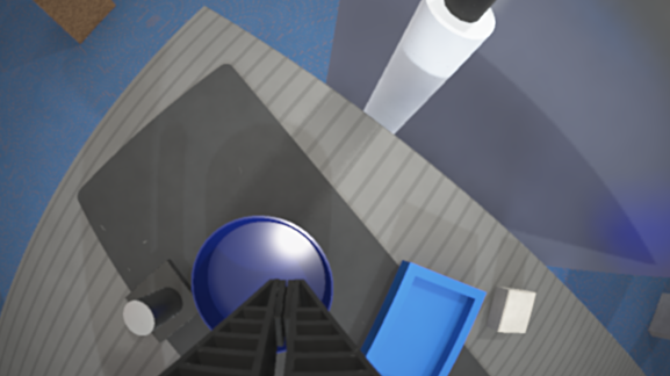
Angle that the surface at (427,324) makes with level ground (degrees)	0 degrees
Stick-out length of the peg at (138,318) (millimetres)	59 mm
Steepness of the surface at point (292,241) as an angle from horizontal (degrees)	0 degrees
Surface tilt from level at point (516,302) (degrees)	0 degrees
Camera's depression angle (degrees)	81 degrees
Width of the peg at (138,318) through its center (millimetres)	27 mm
